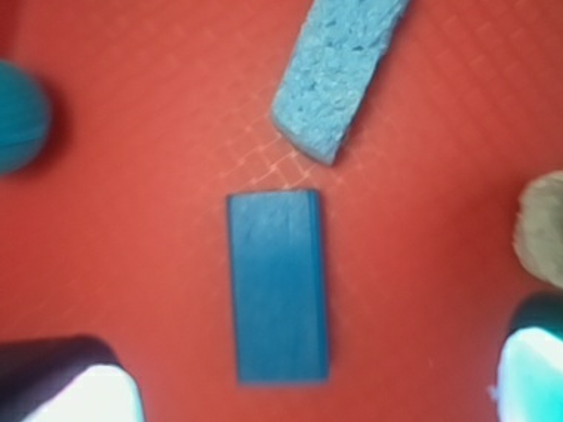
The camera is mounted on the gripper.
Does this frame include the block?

Yep

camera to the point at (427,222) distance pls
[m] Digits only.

0.165

